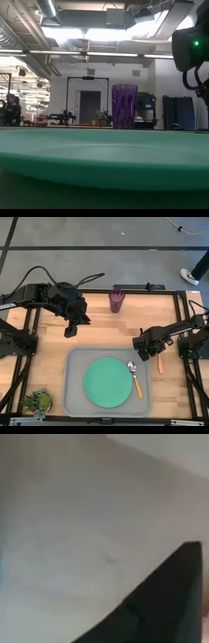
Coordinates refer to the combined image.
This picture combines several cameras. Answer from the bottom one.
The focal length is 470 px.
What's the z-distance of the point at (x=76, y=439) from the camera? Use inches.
4.6 in
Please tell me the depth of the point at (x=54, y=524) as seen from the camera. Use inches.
5.2 in
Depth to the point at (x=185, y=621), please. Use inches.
2.8 in
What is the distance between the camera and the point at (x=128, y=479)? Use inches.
4.9 in
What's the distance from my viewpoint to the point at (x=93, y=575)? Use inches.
5.6 in
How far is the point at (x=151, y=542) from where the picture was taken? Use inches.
5.4 in
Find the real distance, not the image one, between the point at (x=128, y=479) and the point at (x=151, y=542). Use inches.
0.9 in
